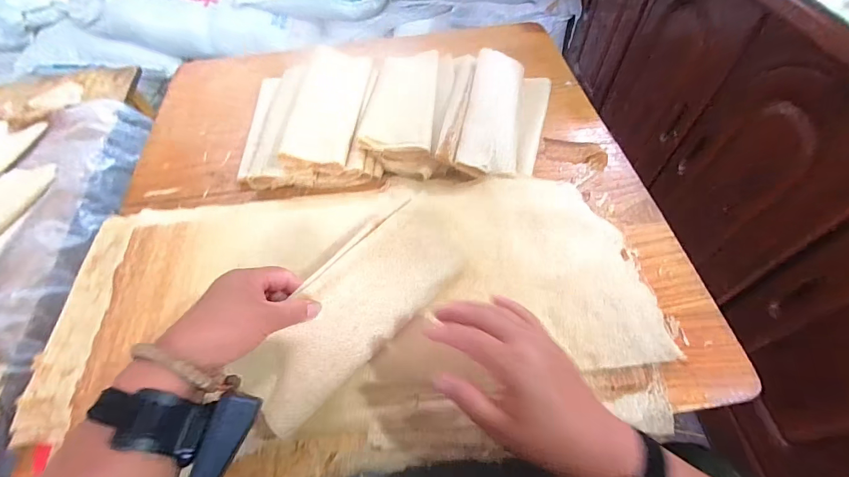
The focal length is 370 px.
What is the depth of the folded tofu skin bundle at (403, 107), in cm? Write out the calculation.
Edge pixels: (399, 56), (399, 174)
True size ≈ 19.8 cm
Size in the image = 174 − 56 = 118 px
Depth = focal length × true size / size in the image = 370 × 19.8 / 118 = 62.1 cm
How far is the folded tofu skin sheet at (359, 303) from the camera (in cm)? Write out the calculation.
Edge pixels: (260, 416), (445, 239)
True size ≈ 27.0 cm
Size in the image = √((445 − 260)² + (416 − 239)²) = 256 px
Depth = focal length × true size / size in the image = 370 × 27.0 / 256 = 39.0 cm
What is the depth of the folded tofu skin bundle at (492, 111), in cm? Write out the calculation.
Edge pixels: (508, 56), (482, 173)
True size ≈ 19.3 cm
Size in the image = √((508 − 482)² + (173 − 56)²) = 120 px
Depth = focal length × true size / size in the image = 370 × 19.3 / 120 = 59.5 cm
